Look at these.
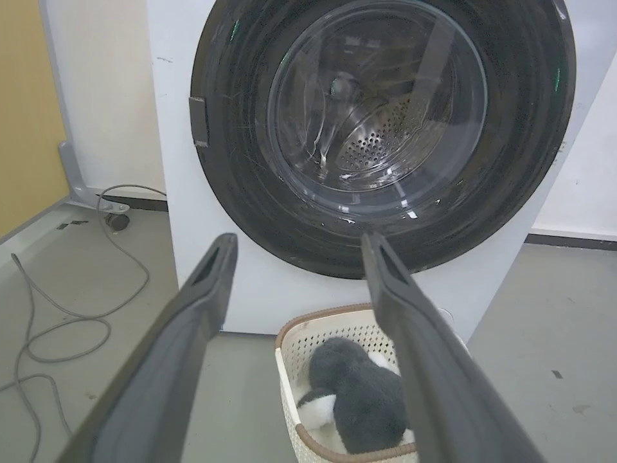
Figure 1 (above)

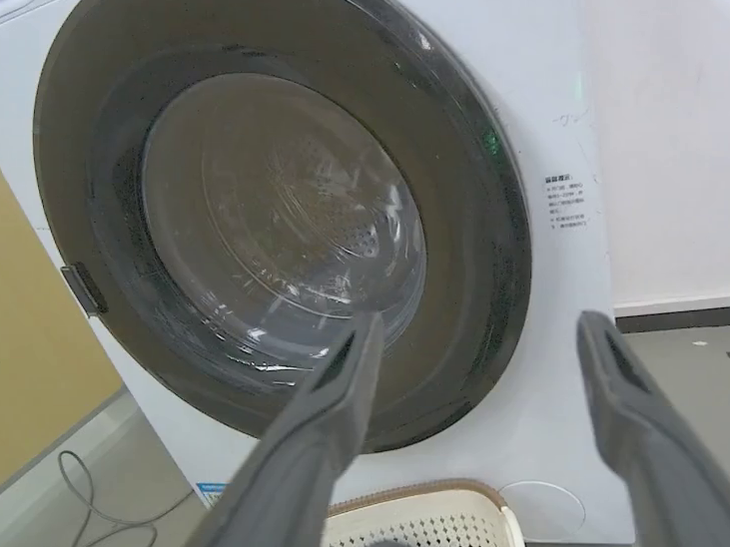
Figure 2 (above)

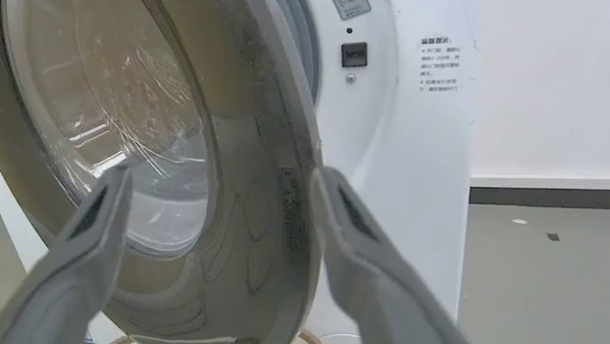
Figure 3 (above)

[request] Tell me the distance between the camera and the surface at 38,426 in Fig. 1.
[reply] It's roughly 0.496 m from the lens.
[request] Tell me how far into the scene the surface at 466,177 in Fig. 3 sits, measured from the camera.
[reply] Estimated at 0.436 m.
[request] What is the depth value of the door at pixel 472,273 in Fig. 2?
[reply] 0.404 m from the camera.
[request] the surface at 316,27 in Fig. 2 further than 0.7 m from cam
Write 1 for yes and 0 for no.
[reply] 0
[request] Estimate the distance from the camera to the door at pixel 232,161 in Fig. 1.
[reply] About 0.435 m from the camera.
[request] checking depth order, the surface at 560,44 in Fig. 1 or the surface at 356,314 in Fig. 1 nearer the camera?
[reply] That would be the surface at 560,44 in Fig. 1.
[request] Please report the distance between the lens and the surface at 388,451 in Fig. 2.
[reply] Somewhere near 0.578 m.
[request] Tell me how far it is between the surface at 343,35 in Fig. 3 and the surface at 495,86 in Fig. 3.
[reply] Around 0.585 m, point to point.
